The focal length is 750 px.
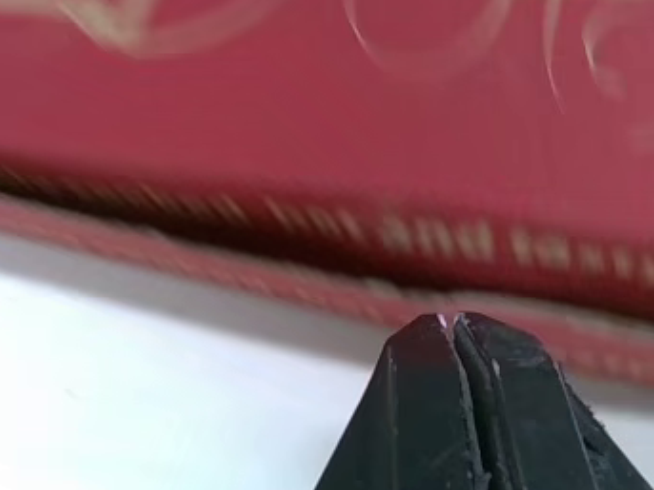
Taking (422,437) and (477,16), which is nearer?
(422,437)

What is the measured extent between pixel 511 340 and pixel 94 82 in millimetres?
113

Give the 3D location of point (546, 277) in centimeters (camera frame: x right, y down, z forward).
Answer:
(4.2, 0.6, 14.0)

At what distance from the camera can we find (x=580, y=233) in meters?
0.12

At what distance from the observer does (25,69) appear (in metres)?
0.16

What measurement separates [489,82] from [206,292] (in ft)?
0.31

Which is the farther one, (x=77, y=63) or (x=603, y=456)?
(x=77, y=63)

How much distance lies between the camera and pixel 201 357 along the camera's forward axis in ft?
0.63

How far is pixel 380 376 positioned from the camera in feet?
0.25

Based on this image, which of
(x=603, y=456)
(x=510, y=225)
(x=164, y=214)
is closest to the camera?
(x=603, y=456)

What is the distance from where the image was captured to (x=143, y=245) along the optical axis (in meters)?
0.17

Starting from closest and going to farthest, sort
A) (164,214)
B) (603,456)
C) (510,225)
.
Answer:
(603,456), (510,225), (164,214)

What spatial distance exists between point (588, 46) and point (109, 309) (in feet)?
0.44

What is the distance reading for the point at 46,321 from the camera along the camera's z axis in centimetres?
20.2

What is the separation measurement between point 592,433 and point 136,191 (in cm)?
11.5

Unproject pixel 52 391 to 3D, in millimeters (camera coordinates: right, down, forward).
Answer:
(-69, 37, 194)

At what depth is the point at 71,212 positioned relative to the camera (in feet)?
0.58

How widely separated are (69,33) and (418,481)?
136 millimetres

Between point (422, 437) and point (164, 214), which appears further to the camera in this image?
point (164, 214)

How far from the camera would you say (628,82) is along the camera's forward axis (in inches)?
5.17

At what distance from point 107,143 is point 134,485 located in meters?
0.08

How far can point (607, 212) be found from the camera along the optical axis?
0.400ft

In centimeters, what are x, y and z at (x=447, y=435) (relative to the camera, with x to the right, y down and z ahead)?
(1.1, 1.7, 6.6)
